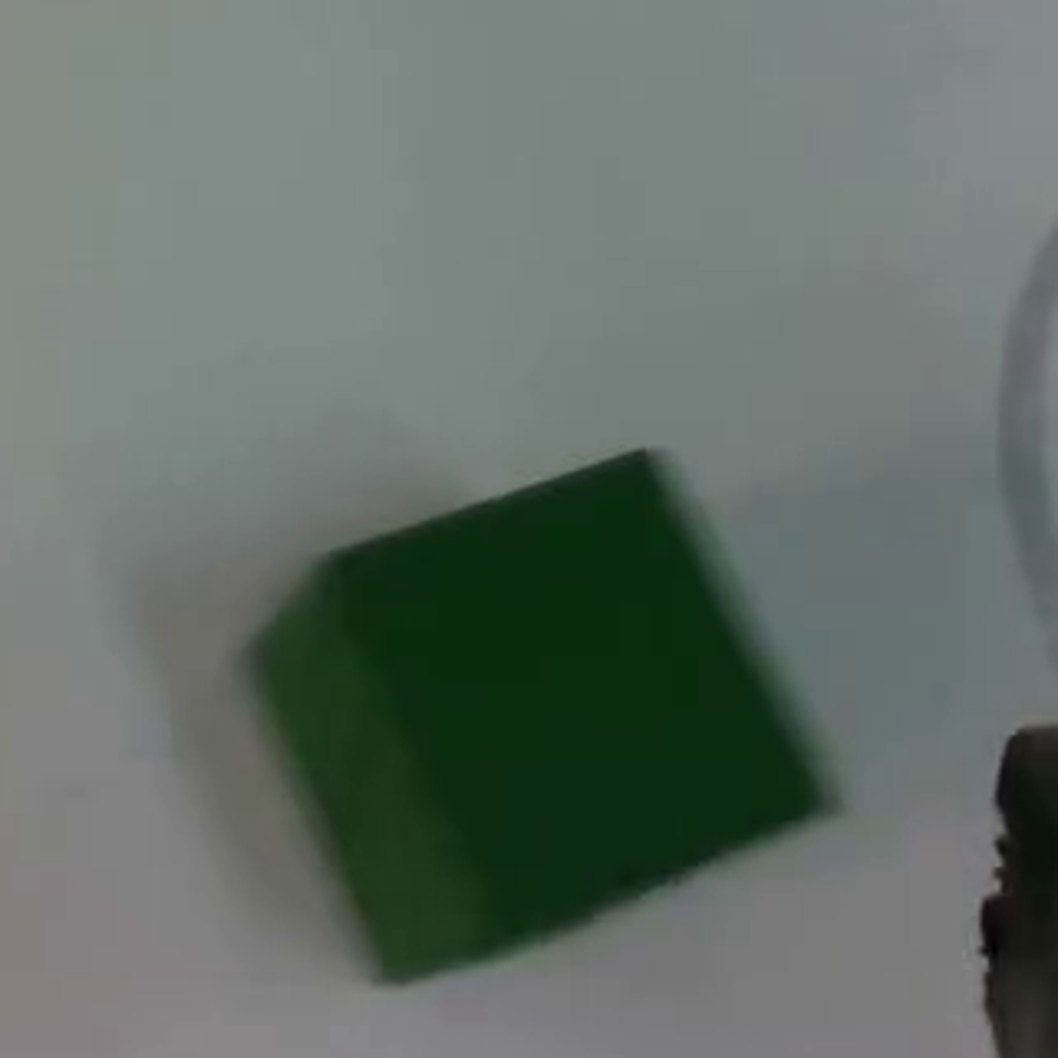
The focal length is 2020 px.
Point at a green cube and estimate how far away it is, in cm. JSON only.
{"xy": [515, 697], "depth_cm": 23.8}
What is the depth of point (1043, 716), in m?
0.32
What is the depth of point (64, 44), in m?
0.33
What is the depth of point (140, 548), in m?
0.29
